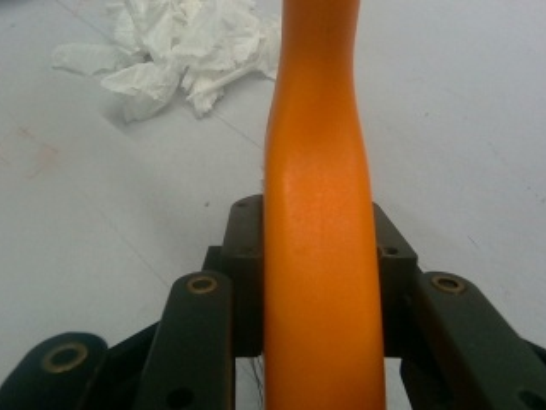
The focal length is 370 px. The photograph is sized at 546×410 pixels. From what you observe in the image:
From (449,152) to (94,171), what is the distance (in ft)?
0.687

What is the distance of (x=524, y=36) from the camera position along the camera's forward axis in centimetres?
25.2

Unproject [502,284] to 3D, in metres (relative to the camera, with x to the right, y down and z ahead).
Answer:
(0.107, 0.037, 0.173)

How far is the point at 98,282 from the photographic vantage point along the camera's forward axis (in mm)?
190

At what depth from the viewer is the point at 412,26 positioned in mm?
266

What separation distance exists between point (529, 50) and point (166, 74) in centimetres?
23.8

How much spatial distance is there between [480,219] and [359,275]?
14.8cm

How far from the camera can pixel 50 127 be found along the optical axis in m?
0.245

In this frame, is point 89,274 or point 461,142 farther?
point 461,142

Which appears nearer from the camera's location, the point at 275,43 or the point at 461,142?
the point at 461,142

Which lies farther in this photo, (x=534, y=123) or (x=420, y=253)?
(x=534, y=123)

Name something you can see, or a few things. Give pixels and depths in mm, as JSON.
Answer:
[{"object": "handle", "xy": [318, 257], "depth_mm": 73}]

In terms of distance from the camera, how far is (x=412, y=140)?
0.217 m

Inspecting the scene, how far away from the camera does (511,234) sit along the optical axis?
184 millimetres

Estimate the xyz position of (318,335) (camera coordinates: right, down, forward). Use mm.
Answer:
(8, 24, 68)

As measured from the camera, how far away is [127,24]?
0.245 metres

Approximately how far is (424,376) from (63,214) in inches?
8.15

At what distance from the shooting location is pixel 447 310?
64 mm
